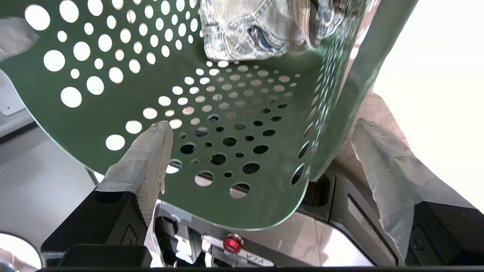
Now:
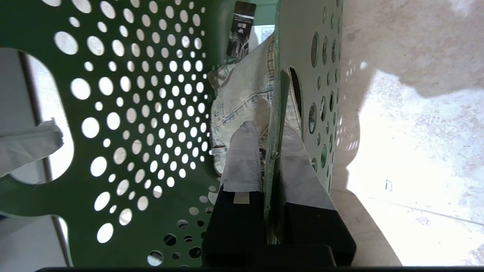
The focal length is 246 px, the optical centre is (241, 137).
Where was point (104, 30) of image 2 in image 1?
out of view
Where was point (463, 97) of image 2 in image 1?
out of view
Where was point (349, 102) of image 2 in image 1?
out of view
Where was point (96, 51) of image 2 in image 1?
out of view
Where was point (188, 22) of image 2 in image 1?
out of view
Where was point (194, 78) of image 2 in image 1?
out of view
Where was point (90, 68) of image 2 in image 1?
out of view
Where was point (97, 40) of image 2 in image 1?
out of view
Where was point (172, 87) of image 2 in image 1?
out of view
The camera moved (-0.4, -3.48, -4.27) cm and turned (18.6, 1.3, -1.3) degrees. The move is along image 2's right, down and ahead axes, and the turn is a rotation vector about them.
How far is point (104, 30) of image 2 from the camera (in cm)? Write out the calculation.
Same point in image 1: out of view, so can't triangulate
Depth ≈ 22.5 cm
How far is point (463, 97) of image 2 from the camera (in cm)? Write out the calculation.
Same point in image 1: out of view, so can't triangulate
Depth ≈ 36.5 cm
